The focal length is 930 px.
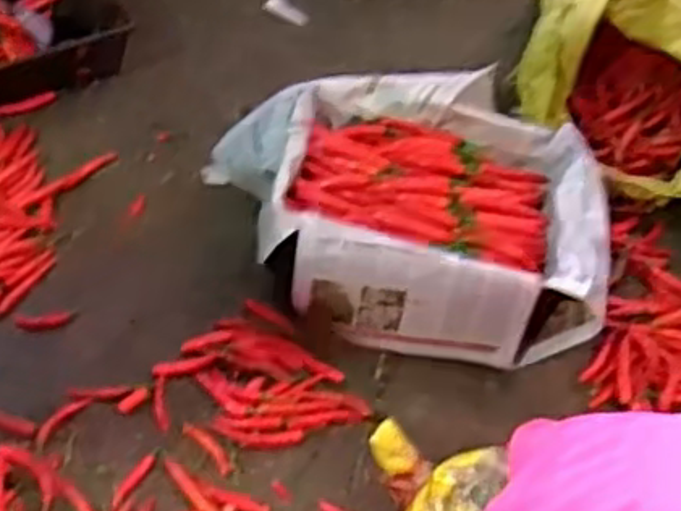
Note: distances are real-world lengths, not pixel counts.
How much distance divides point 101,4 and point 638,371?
1.175m

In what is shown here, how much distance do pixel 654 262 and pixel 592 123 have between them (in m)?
0.276

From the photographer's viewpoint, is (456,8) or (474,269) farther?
(456,8)

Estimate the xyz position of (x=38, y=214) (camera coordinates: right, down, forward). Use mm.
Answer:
(-516, -71, 1526)

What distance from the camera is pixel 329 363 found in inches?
58.44

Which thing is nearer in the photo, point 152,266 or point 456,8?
point 152,266

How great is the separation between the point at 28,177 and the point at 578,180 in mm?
900

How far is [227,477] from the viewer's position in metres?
1.360

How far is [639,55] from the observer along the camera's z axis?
6.031ft

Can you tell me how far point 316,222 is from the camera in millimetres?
1420

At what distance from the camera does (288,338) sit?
4.825 ft

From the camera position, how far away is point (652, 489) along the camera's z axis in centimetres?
98.6

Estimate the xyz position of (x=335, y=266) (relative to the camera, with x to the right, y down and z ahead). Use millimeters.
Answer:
(-13, 16, 1444)

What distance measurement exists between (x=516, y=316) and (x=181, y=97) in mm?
749

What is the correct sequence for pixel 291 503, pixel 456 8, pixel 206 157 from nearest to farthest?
pixel 291 503 < pixel 206 157 < pixel 456 8

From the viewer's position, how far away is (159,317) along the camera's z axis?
1.462 metres

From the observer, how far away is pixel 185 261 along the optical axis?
1.516m

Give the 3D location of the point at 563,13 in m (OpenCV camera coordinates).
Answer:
(0.362, -0.409, 1.682)

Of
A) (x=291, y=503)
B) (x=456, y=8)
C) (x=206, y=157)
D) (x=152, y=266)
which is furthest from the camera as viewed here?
(x=456, y=8)

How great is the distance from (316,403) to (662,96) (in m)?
0.860

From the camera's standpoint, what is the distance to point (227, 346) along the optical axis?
145.3cm

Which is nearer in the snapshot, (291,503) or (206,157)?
(291,503)

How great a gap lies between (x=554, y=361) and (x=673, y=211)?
408 millimetres
